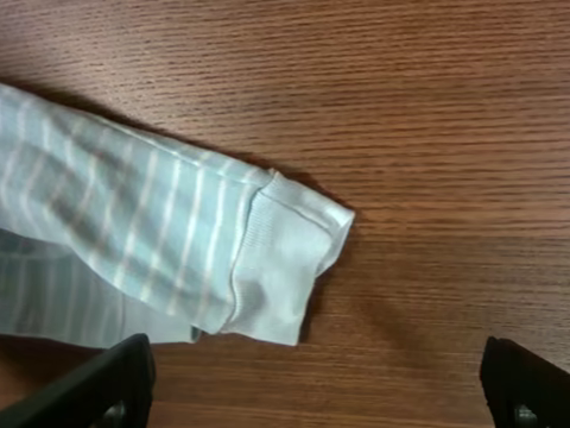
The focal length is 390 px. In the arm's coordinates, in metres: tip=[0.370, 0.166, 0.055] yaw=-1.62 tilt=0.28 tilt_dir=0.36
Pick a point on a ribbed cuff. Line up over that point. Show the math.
Ribbed cuff: at (299, 224)
Where the gripper would land: (345, 270)
Error right in the picture ≈ -0.019 m
Error up in the picture ≈ 0.019 m
Picture right, in the arm's axes = (cos(yaw), sin(yaw)) = (cos(-1.62), sin(-1.62)) = (-0.049, -0.999)
Picture up, in the arm's axes = (-sin(yaw), cos(yaw)) = (0.999, -0.049)
Move = error right × picture right + error up × picture up = -0.019 × (-0.049, -0.999) + 0.019 × (0.999, -0.049) = (0.020, 0.018) m
New position = tip + move = (0.370, 0.166) + (0.020, 0.018) = (0.390, 0.184) m
Length of the move = √(0.020² + 0.018²) = 0.027 m
Lined up before moving (within 0.02 m)? 0.027 ≥ 0.02, so no
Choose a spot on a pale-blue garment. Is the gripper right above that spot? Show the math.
Pale-blue garment: at (128, 235)
Where the gripper would land: (345, 270)
Error right in the picture ≈ -0.095 m
Error up in the picture ≈ 0.011 m
Picture right, in the arm's axes = (cos(yaw), sin(yaw)) = (cos(-1.62), sin(-1.62)) = (-0.049, -0.999)
Picture up, in the arm's axes = (-sin(yaw), cos(yaw)) = (0.999, -0.049)
Move = error right × picture right + error up × picture up = -0.095 × (-0.049, -0.999) + 0.011 × (0.999, -0.049) = (0.016, 0.094) m
New position = tip + move = (0.370, 0.166) + (0.016, 0.094) = (0.386, 0.260) m
Length of the move = √(0.016² + 0.094²) = 0.095 m
Lined up (within 0.02 m)? 0.095 ≥ 0.02, so no
